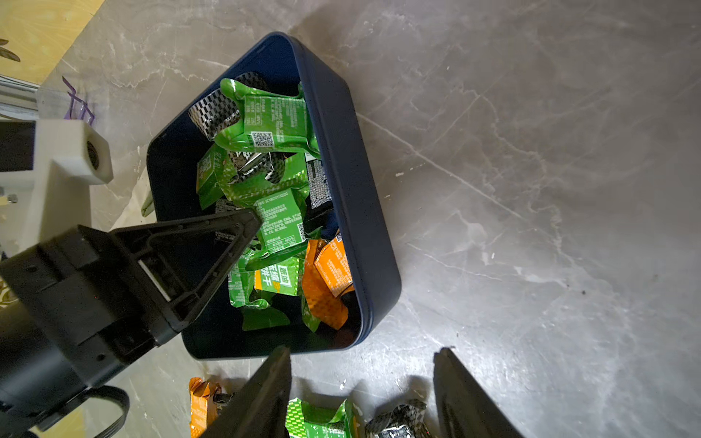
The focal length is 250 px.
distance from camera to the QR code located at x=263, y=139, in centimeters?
17.7 cm
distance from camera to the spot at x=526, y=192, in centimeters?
14.8 cm
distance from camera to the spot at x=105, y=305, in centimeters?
11.7 cm
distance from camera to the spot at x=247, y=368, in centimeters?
26.7 cm
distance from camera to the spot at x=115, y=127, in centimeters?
37.6 cm
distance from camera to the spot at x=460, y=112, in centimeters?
16.2 cm
